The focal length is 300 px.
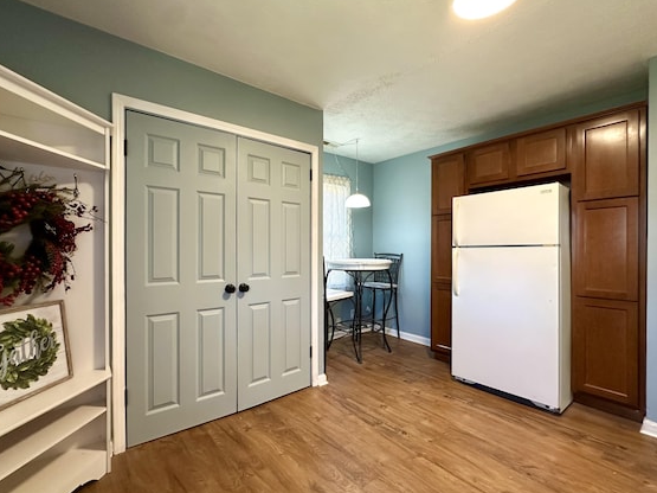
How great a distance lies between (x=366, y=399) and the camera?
2457mm

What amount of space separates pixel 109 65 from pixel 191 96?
0.46 meters

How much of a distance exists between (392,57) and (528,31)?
0.76 meters

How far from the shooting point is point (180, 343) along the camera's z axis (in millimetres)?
1917

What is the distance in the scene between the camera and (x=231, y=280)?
2148 millimetres

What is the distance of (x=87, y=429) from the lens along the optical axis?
60.9 inches

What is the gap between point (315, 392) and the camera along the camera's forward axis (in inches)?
100

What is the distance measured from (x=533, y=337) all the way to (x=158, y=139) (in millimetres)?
3031

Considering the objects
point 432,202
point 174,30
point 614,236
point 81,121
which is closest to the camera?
point 81,121

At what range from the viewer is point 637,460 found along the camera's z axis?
1.84 meters

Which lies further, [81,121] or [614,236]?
[614,236]

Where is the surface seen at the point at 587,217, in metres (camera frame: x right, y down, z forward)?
(1.94, -0.21, 2.43)

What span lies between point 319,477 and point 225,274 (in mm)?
1346

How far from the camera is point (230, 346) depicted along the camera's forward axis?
2.14 m

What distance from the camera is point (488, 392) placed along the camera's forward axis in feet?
8.80

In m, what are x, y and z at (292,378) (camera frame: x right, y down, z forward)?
(-0.31, 1.12, 2.52)

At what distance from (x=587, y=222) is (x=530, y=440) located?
1.62 m

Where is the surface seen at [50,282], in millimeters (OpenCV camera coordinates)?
(-1409, 184, 1432)

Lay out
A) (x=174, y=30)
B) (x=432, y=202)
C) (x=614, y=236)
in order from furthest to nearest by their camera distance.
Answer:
(x=432, y=202)
(x=614, y=236)
(x=174, y=30)

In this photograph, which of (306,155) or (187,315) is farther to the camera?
(306,155)

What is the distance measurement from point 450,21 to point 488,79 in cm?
86

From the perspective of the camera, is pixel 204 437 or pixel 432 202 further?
pixel 432 202

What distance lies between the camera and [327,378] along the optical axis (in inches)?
111
